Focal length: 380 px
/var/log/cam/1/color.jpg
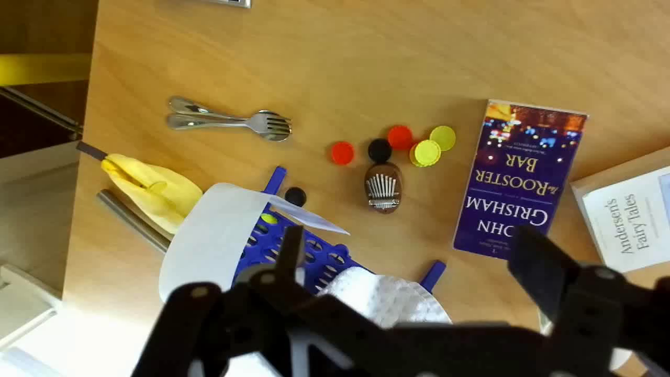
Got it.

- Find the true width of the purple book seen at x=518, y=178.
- approximately 0.105 metres
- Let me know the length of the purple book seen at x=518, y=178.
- approximately 0.189 metres
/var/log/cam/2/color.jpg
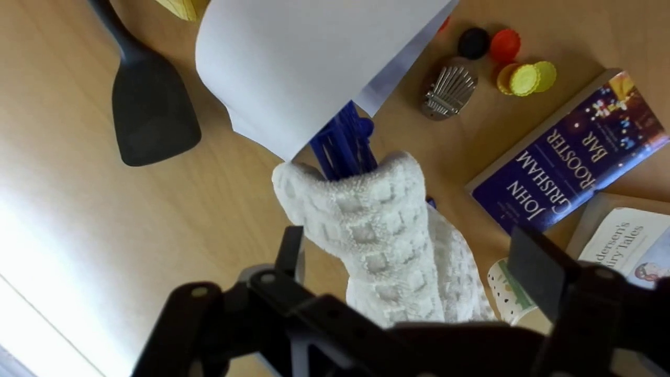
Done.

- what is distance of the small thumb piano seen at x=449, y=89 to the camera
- approximately 0.391 metres
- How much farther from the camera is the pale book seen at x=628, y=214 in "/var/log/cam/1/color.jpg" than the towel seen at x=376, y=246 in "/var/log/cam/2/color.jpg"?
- 0.231 metres
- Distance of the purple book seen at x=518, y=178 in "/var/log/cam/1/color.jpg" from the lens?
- approximately 0.452 metres
